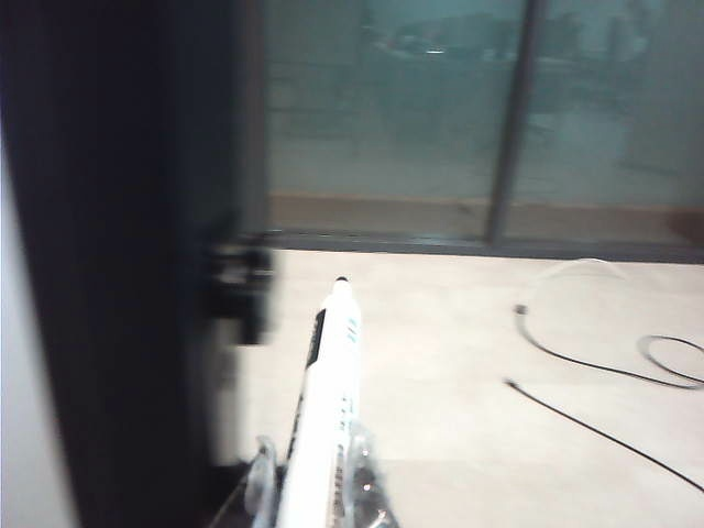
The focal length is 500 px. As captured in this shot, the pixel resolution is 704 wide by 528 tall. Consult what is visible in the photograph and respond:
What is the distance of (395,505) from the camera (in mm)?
1100

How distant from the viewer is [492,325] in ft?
5.852

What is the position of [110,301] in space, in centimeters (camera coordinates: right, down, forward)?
(-4.0, 0.6, 8.1)

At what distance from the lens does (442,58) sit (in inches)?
73.02

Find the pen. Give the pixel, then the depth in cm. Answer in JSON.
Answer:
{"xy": [323, 414], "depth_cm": 11.0}

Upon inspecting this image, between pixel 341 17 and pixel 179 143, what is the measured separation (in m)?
1.894

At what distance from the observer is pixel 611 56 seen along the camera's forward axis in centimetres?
189.8

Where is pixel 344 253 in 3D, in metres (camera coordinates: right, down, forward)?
(-0.060, -0.039, 2.214)

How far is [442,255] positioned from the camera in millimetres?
2282

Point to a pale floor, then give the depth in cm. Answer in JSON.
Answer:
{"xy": [439, 363], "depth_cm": 156.4}

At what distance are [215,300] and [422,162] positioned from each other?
6.576 feet

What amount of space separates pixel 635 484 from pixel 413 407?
21.87 inches

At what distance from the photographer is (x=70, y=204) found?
7.4 cm

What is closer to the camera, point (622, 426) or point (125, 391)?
point (125, 391)

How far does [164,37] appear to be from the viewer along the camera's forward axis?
6.5 centimetres

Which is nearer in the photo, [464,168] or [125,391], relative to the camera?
[125,391]

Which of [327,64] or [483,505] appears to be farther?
[327,64]

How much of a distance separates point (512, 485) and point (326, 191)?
4.245 feet

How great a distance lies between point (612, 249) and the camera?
2269 mm
